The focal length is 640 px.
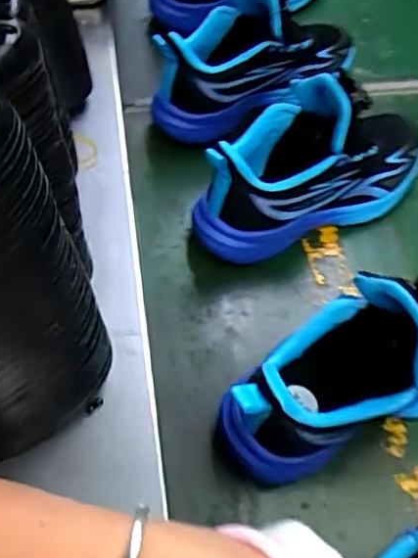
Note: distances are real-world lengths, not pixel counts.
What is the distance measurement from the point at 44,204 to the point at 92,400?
0.198 metres

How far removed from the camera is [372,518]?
1.605 ft

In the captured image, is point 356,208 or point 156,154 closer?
point 356,208

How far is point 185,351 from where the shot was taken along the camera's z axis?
0.535m

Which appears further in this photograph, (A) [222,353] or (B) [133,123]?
(B) [133,123]

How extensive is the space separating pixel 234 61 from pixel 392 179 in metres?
0.185

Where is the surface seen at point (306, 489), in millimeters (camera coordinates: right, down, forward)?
(71, 154, 500)

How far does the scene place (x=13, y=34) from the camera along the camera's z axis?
0.342m

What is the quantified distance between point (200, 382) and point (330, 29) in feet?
1.384

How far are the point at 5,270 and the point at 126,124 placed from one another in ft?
1.392

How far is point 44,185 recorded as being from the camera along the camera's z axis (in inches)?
13.09

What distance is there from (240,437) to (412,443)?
0.144m

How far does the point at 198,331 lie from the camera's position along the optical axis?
54.9 cm

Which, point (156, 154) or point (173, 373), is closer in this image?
point (173, 373)

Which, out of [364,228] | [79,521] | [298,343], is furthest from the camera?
[364,228]

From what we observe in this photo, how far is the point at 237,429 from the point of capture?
1.479ft

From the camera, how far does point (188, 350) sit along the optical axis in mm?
536

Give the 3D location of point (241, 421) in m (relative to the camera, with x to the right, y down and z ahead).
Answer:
(0.021, 0.094, 0.447)

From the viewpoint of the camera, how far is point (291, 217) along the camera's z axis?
1.840ft

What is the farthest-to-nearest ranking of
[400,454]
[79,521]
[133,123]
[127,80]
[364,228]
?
[127,80] > [133,123] > [364,228] > [400,454] > [79,521]

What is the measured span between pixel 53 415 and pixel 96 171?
26.1 centimetres

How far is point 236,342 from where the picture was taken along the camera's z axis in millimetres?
547

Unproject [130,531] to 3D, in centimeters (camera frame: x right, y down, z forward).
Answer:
(-3.7, 11.8, 31.6)
